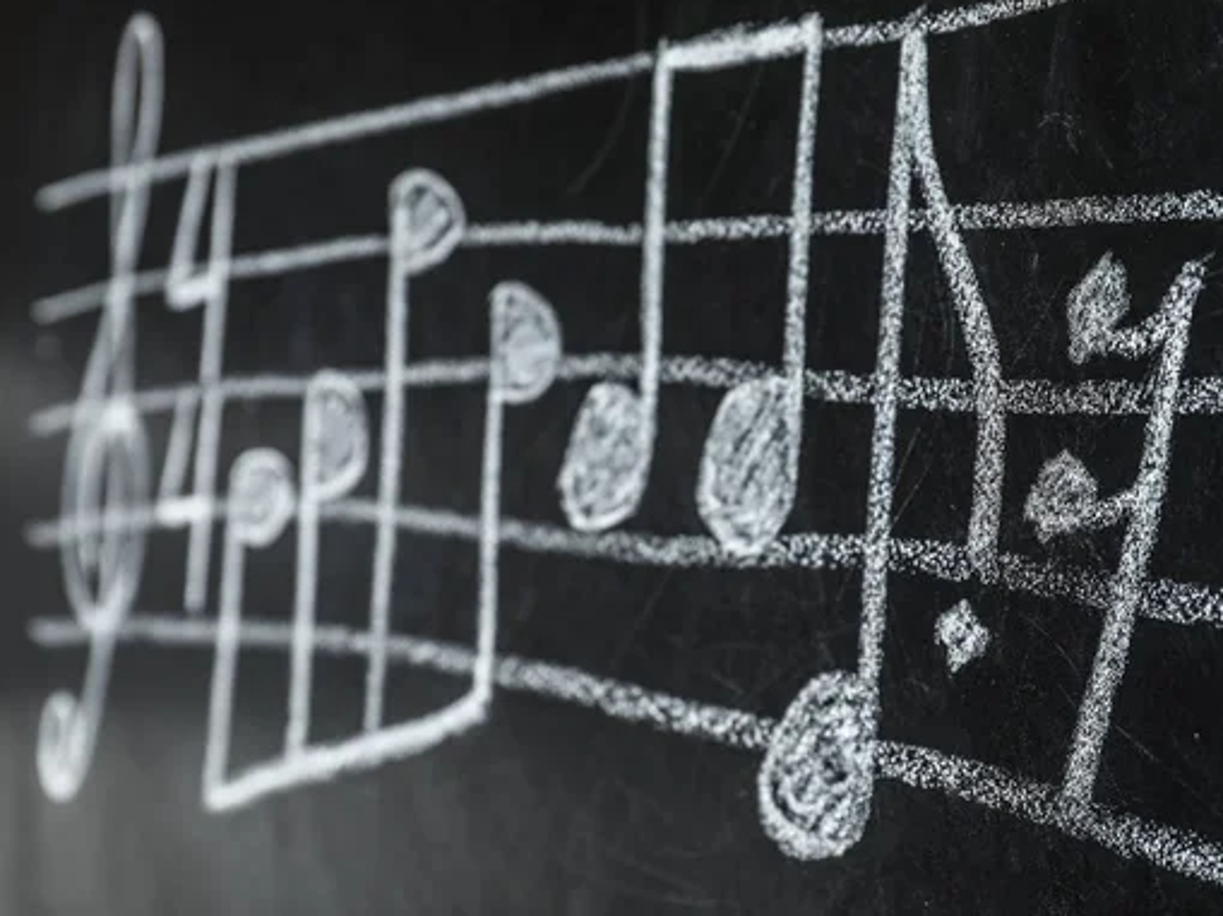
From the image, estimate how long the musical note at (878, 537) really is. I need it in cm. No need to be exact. 22
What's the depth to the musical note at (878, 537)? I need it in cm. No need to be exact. 74
